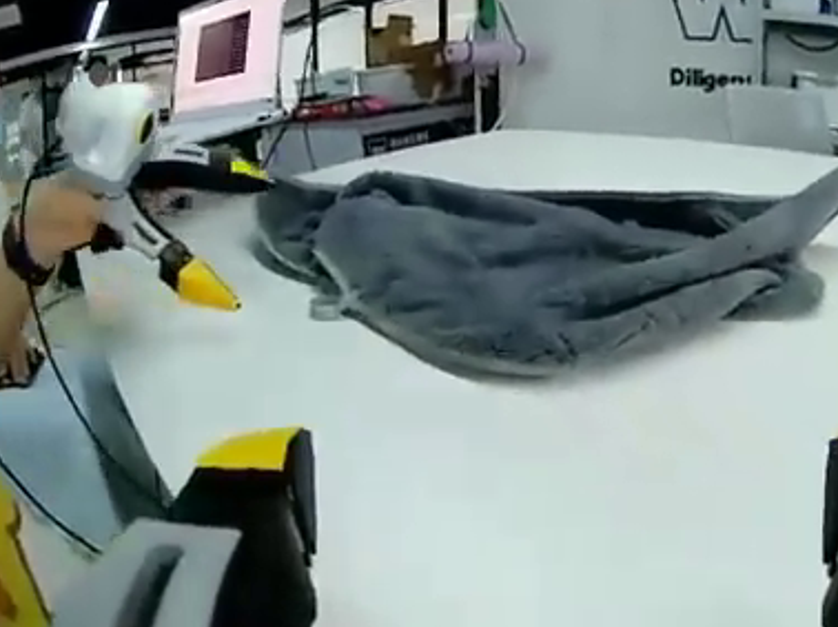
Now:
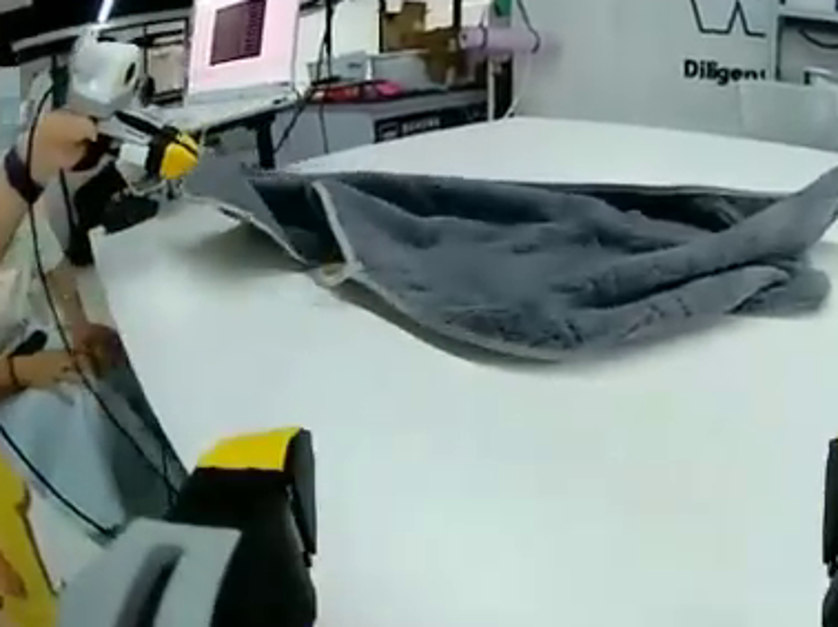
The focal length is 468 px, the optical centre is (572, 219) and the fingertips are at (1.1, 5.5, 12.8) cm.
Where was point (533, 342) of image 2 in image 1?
[525, 358]
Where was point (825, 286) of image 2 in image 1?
[819, 288]
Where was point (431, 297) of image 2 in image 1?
[422, 318]
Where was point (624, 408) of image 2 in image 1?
[619, 421]
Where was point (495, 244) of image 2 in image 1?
[490, 257]
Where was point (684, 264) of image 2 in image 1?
[677, 272]
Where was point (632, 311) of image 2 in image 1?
[626, 320]
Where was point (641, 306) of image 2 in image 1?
[636, 315]
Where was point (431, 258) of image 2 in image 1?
[425, 273]
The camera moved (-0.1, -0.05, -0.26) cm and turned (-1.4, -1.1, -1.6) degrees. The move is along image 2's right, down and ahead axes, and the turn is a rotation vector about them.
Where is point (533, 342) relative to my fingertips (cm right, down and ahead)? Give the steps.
Same point in image 1: (525, 358)
Lens distortion: small
Without the rotation = (525, 358) rotated by (1.4, 1.1, 1.6) degrees = (531, 344)
Shift in x = 531 − 533 = -2 px, too small to triangulate
Depth by eye ≈ 25.3 cm
Right of the camera ≈ -2.2 cm
Down from the camera ≈ 6.8 cm
Offset = (right, down, depth) − fingertips = (-2.2, 6.8, 25.3) − (1.1, 5.5, 12.8) = (-3.3, 1.3, 12.5) cm
Would the fingertips close on that exact spot? no
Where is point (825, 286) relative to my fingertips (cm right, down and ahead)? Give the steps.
Same point in image 1: (819, 288)
Lens distortion: too large to triangulate
Depth by eye ≈ 31.6 cm
Right of the camera ≈ 19.2 cm
Down from the camera ≈ 5.1 cm
Offset = (right, down, depth) − fingertips = (19.2, 5.1, 31.6) − (1.1, 5.5, 12.8) = (18.1, -0.4, 18.8) cm
Would the fingertips close on that exact spot? no
